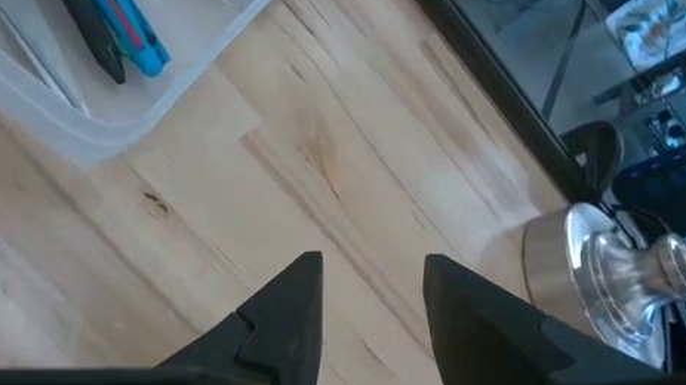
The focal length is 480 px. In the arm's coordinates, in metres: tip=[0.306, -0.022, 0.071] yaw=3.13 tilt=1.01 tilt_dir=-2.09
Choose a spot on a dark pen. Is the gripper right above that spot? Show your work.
Dark pen: pixel (107, 49)
Where the gripper would land: (201, 333)
Error right in the image ≈ -0.056 m
Error up in the image ≈ 0.099 m
Image right, in the arm's axes = (cos(yaw), sin(yaw)) = (cos(3.13), sin(3.13)) = (-1.000, 0.012)
Image up, in the arm's axes = (-sin(yaw), cos(yaw)) = (-0.012, -1.000)
Move = error right · image right + error up · image up = -0.056 · (-1.000, 0.012) + 0.099 · (-0.012, -1.000) = (0.055, -0.100) m
Goal = tip + move = (0.306, -0.022) + (0.055, -0.100) = (0.361, -0.122) m
Length of the move = √(0.055² + (-0.100)²) = 0.114 m
Lined up (within 0.02 m)? 0.114 ≥ 0.02, so no
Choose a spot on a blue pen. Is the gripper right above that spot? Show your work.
Blue pen: pixel (148, 57)
Where the gripper would land: (201, 333)
Error right in the image ≈ -0.042 m
Error up in the image ≈ 0.100 m
Image right, in the arm's axes = (cos(yaw), sin(yaw)) = (cos(3.13), sin(3.13)) = (-1.000, 0.012)
Image up, in the arm's axes = (-sin(yaw), cos(yaw)) = (-0.012, -1.000)
Move = error right · image right + error up · image up = -0.042 · (-1.000, 0.012) + 0.100 · (-0.012, -1.000) = (0.041, -0.101) m
Goal = tip + move = (0.306, -0.022) + (0.041, -0.101) = (0.347, -0.123) m
Length of the move = √(0.041² + (-0.101)²) = 0.109 m
Lined up (within 0.02 m)? 0.109 ≥ 0.02, so no
